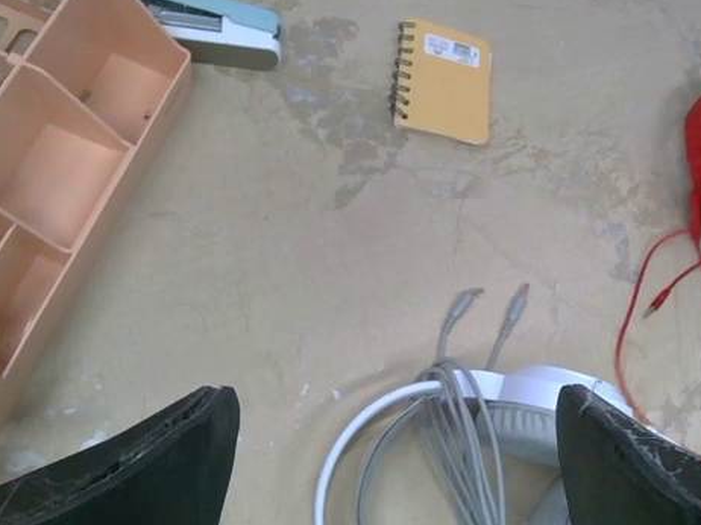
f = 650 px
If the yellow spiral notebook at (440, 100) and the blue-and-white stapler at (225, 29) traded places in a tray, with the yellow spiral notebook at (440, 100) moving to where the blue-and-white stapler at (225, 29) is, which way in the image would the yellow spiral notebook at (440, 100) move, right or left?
left
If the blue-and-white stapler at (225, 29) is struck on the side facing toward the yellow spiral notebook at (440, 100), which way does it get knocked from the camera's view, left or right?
left
